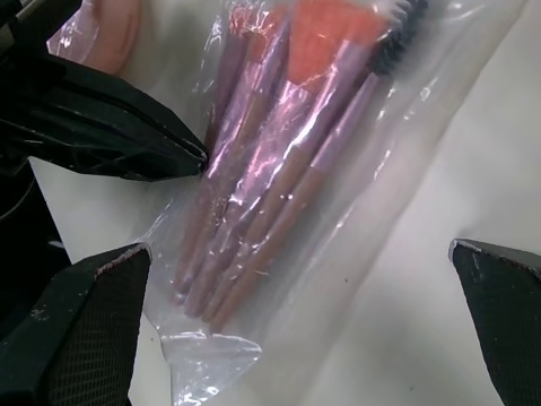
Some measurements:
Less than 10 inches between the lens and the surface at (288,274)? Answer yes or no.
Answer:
yes
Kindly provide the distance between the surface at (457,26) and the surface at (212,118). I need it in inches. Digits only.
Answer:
3.2
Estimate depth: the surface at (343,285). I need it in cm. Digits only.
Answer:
12.4
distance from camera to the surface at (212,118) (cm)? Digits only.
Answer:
15.3
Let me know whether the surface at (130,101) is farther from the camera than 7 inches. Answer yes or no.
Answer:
no
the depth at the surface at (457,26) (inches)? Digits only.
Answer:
4.1
